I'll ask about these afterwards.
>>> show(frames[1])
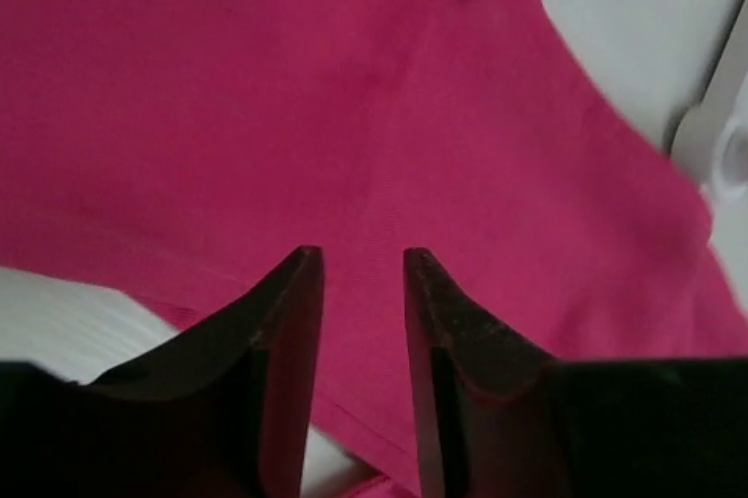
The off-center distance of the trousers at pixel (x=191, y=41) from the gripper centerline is 0.057 m left.
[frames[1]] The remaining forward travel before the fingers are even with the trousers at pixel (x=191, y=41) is 0.083 m.
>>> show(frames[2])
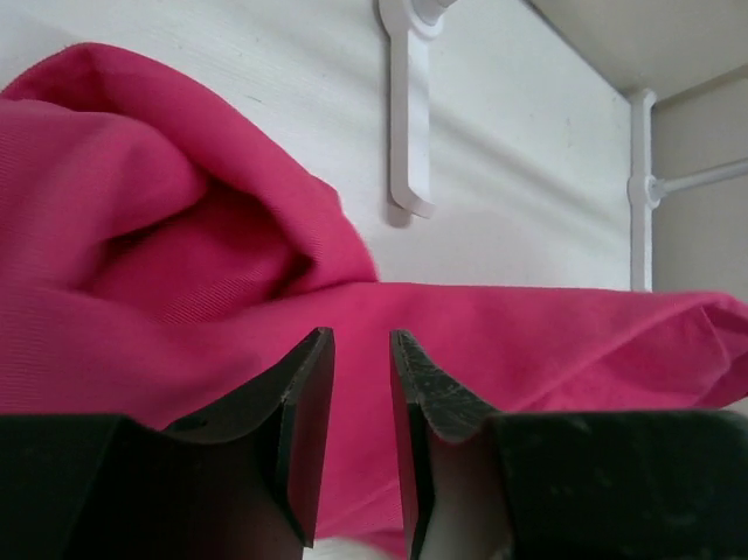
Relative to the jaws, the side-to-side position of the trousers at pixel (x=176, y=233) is 0.092 m left.
